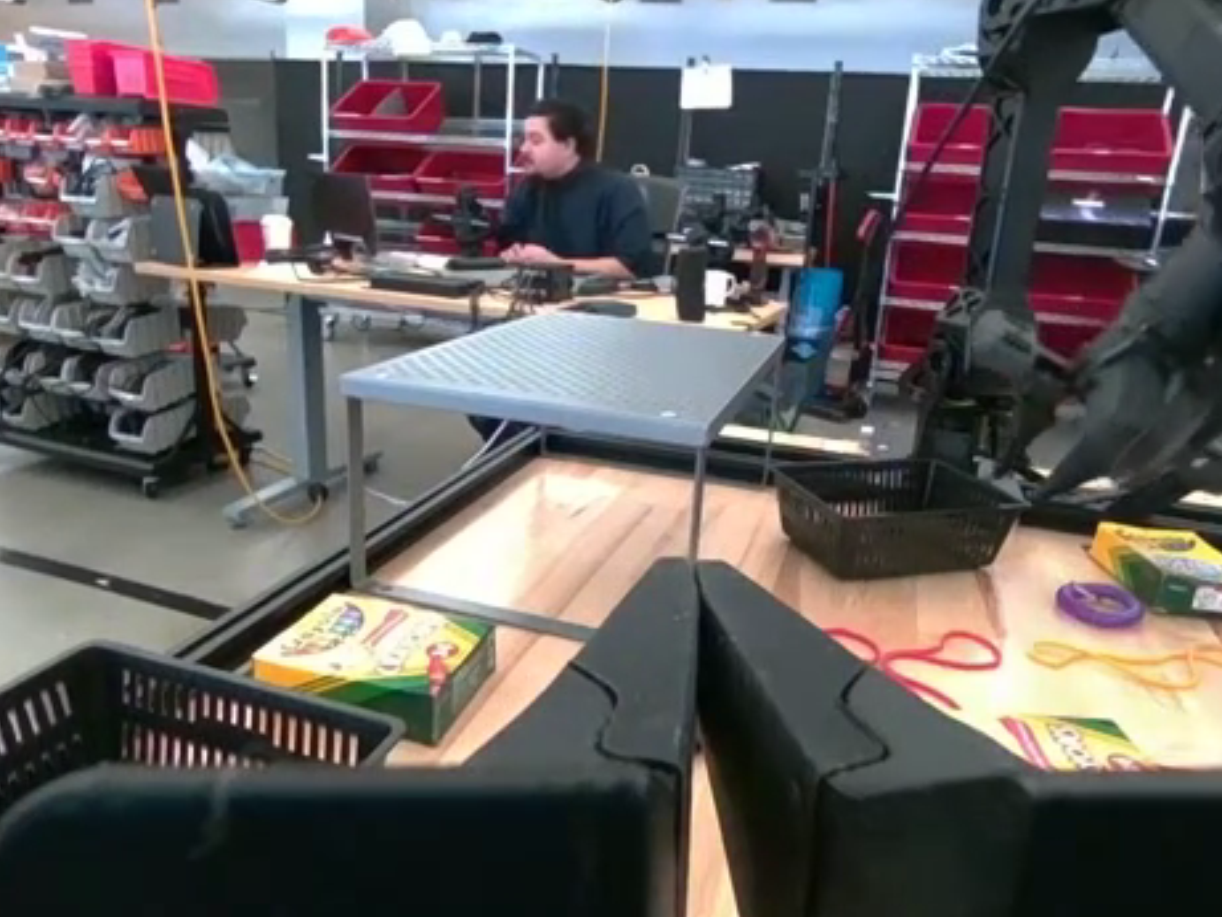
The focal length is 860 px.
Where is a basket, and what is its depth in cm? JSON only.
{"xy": [14, 740], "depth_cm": 32.2}
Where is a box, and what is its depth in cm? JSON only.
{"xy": [372, 645], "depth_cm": 42.1}
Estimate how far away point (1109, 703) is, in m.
0.462
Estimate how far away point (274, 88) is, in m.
4.659
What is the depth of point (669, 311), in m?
2.117
